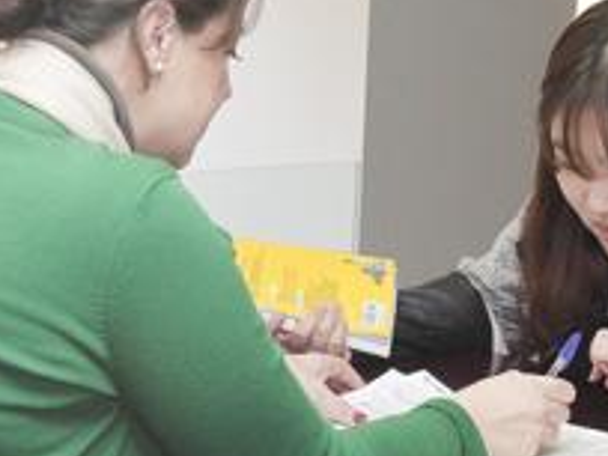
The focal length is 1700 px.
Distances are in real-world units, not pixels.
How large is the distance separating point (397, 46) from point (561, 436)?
4.14 m

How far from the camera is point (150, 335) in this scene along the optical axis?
1234 mm

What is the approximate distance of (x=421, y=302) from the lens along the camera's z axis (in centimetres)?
210

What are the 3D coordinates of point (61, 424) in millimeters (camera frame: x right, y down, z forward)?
(-184, 149, 1287)

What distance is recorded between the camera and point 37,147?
1.28 metres

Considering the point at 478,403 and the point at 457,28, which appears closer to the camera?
the point at 478,403

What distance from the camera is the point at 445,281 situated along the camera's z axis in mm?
2177

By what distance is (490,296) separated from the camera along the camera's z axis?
7.09ft

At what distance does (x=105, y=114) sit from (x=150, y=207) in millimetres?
178

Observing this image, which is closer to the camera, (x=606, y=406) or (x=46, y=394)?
(x=46, y=394)

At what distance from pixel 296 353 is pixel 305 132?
161 inches

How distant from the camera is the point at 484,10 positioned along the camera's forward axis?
5964 millimetres

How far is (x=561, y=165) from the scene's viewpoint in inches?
76.0

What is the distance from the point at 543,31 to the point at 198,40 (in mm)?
4835

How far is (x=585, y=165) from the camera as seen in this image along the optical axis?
74.2 inches

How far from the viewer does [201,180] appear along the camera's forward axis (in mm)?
3808

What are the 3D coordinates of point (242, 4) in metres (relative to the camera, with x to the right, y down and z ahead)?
(-0.05, -0.20, 1.50)

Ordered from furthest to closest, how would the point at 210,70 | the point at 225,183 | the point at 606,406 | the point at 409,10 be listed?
1. the point at 409,10
2. the point at 225,183
3. the point at 606,406
4. the point at 210,70

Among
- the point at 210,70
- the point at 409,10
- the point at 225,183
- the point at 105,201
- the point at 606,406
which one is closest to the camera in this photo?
the point at 105,201

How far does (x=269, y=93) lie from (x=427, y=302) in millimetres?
4042

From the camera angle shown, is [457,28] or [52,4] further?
[457,28]

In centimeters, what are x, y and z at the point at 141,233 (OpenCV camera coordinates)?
(-12, 0, 122)

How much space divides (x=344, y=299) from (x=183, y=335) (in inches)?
31.1
